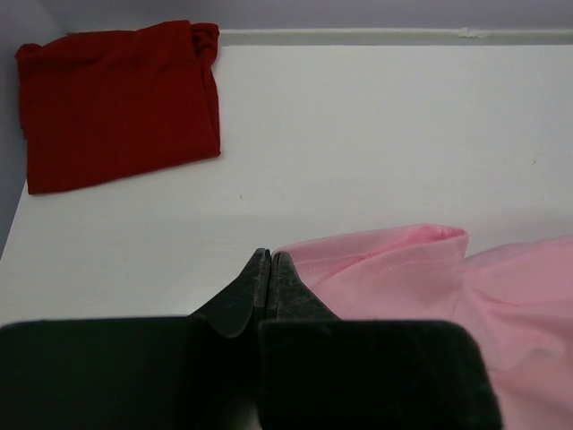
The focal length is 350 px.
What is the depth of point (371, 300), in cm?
35.7
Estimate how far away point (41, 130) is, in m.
0.438
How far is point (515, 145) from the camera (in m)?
0.438
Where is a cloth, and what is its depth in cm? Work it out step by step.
Pixel: (118, 103)
Opposite edges: (20, 118), (216, 93)
Span in pixels = sqrt((216 - 20)**2 + (118 - 93)**2) = 198 px
Actual span ~ 24.9 cm
Distance from the camera = focal length * actual span / span in pixels = 350 * 24.9 / 198 = 44.0 cm
